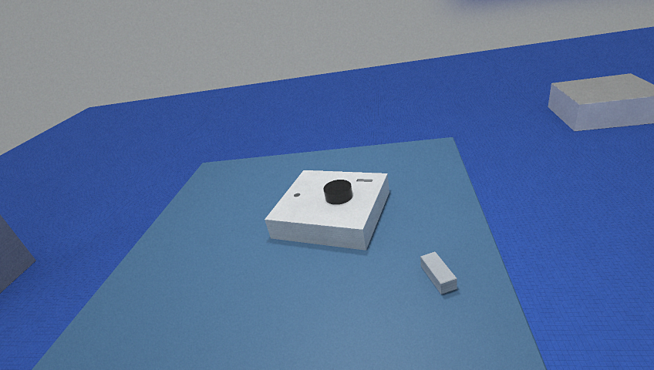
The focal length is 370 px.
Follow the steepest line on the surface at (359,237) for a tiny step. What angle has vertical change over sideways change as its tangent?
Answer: About 90°
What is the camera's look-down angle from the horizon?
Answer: About 31°
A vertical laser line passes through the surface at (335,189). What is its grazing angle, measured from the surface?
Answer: About 90°
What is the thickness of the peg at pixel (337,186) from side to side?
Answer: About 5 centimeters
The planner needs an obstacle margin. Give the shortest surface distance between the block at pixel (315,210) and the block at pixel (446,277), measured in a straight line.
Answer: About 9 centimeters
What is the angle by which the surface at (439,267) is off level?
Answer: About 0°
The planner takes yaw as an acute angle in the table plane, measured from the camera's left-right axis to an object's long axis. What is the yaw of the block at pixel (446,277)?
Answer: About 75°
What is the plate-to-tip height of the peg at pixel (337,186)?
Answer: About 2 centimeters
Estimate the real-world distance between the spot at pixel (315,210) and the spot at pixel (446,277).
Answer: About 23 centimeters
